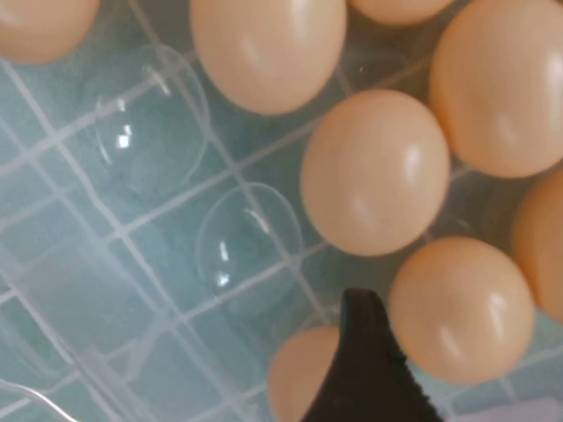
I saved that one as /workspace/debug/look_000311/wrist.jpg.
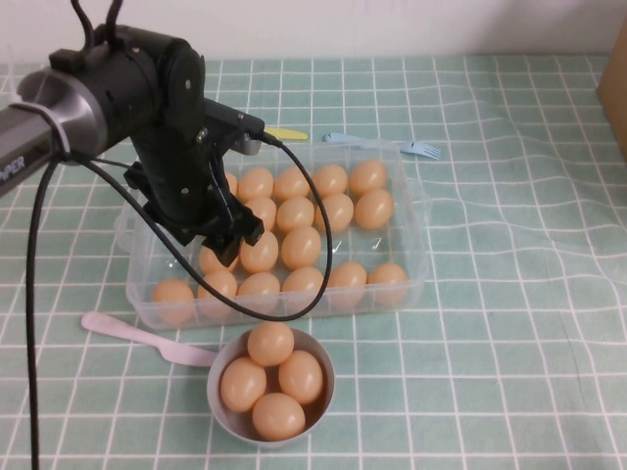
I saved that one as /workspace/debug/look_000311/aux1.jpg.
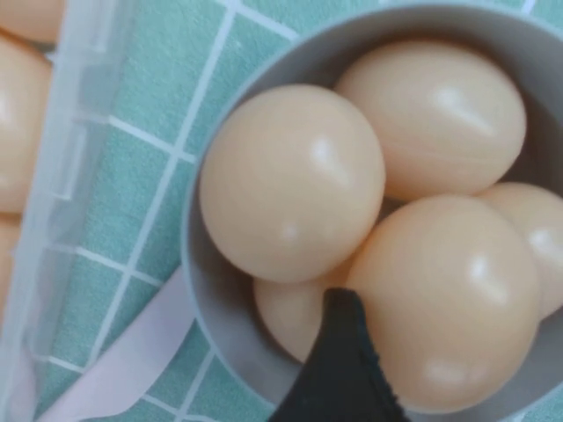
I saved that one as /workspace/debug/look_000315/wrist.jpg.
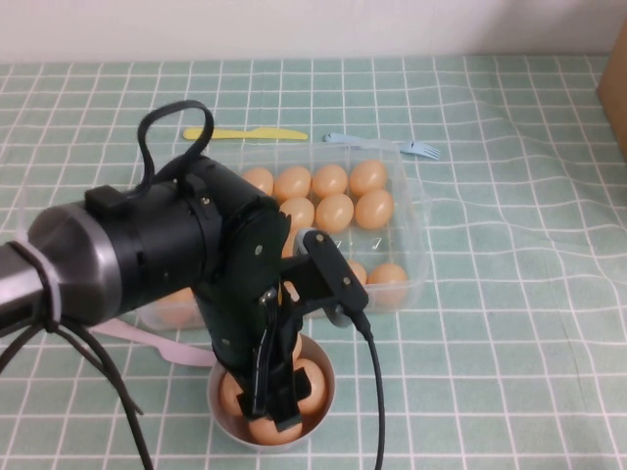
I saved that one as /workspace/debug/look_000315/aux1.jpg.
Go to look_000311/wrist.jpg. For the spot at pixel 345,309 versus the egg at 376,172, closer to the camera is the spot at pixel 345,309.
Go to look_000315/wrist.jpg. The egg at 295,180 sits 4.4 inches from the camera.
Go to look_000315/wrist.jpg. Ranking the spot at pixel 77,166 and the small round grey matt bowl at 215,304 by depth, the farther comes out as the small round grey matt bowl at 215,304.
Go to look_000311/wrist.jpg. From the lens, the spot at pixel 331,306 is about 7.9 inches away.
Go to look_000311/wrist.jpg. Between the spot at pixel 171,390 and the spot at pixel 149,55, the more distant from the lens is the spot at pixel 171,390.
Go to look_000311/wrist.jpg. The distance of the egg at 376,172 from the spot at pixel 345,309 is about 2.1 inches.
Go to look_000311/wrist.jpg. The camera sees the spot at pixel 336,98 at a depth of 7.2 inches.
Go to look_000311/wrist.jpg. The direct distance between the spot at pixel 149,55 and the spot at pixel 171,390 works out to 5.1 inches.
